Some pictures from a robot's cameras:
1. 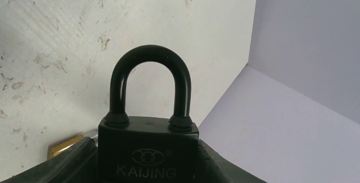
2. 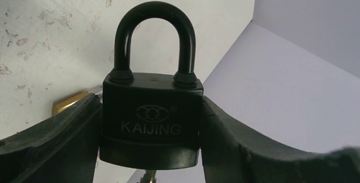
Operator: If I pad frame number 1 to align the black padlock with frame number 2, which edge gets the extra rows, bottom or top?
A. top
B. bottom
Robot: B. bottom
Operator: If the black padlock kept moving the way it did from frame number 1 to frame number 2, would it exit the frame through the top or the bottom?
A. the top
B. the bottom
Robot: A. the top
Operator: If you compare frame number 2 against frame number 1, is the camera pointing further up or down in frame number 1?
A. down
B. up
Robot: B. up
